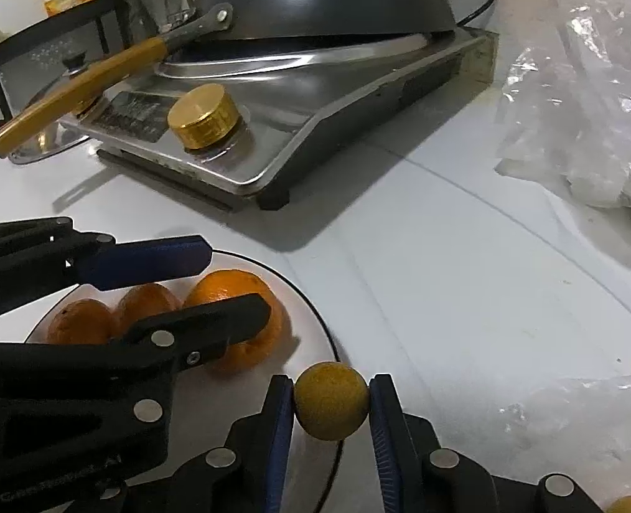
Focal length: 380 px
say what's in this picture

A black gripper holds a small round yellow object by the edge of a white plate with orange fruit, with a pan on a metal cooker behind it.

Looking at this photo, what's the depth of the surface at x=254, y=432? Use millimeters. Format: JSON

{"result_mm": 88}

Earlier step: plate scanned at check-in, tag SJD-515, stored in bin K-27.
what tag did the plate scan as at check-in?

The plate's tag was SJD-515.

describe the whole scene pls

It's a white countertop with a metal cooker and a dark pan at the back, and crumpled clear plastic on the right. A dark-rimmed white plate holding orange fruit sits at lower left, partly hidden by a second black gripper. In front, black jaws are pinching a round yellow item.

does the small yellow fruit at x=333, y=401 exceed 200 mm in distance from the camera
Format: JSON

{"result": false}

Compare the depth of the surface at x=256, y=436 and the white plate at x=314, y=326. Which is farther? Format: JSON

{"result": "white plate at x=314, y=326"}

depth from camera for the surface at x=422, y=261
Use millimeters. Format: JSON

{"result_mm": 224}

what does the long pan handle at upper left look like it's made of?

Wood, with a metal end

